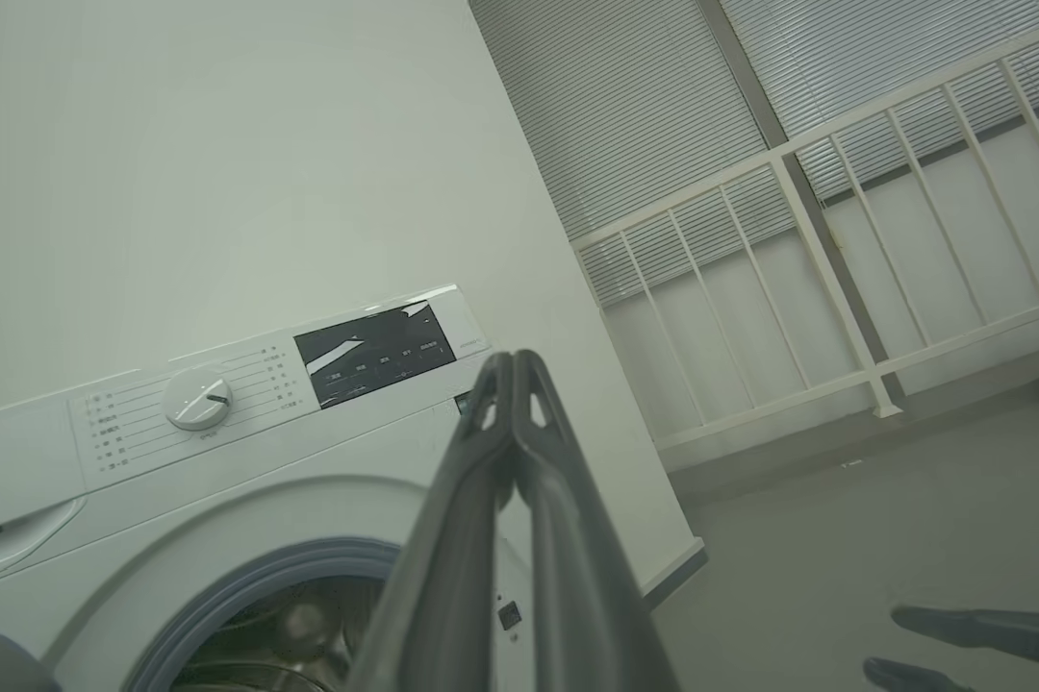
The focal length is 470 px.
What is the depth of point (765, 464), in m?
1.838
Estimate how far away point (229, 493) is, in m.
0.427
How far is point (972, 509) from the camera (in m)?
1.102
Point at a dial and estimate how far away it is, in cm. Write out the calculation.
Location: (198, 401)
Opposite edges: (197, 368), (197, 431)
Size in the image = 431 - 368 = 63 px
Real size ≈ 5.7 cm
Depth = focal length × real size / size in the image = 470 × 5.7 / 63 = 42.5 cm
